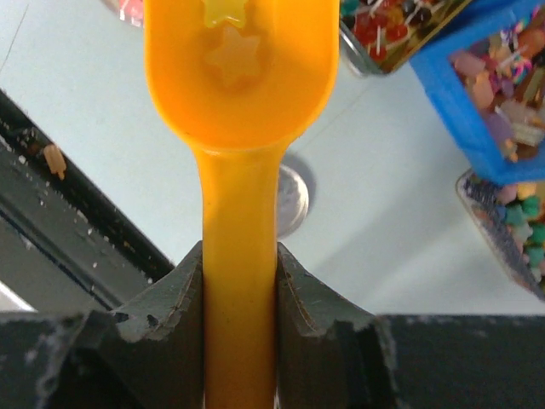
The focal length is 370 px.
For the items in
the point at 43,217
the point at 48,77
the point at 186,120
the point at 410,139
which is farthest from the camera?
the point at 410,139

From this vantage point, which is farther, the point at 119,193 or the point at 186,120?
the point at 119,193

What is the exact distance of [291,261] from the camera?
0.389ft

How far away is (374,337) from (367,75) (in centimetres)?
36.2

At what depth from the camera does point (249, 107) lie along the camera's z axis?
0.109 meters

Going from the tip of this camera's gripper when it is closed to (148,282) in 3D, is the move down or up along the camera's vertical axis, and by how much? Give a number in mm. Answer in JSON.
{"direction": "down", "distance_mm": 68}

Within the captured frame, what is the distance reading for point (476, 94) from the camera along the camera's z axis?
1.152ft

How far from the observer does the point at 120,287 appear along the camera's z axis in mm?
392

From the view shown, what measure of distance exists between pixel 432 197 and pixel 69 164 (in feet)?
1.287

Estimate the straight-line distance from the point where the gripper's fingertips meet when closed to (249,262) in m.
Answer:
0.043

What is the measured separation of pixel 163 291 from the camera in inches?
3.60

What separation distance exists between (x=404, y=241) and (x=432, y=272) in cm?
5.7

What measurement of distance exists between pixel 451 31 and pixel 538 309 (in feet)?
1.256

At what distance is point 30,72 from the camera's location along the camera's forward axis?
31.9 centimetres

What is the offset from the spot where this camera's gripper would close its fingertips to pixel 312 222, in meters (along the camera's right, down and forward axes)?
(0.056, 0.002, 0.260)

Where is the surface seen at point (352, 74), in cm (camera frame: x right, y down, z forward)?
(7.7, -12.8, 36.8)

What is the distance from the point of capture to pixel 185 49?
0.370ft

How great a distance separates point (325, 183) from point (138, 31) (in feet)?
0.775

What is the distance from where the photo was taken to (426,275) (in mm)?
452

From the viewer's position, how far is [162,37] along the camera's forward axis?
0.110 metres

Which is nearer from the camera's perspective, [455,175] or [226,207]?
[226,207]

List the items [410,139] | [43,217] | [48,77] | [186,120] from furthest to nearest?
[410,139], [43,217], [48,77], [186,120]

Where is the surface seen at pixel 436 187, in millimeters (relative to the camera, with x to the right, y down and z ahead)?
(180, -18, 420)

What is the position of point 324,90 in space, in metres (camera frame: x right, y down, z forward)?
(0.015, -0.033, 0.108)

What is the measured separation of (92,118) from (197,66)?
276 millimetres

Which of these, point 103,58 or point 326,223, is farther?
point 326,223

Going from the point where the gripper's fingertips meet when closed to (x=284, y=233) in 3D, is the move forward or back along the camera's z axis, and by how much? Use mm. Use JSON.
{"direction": "forward", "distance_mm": 249}
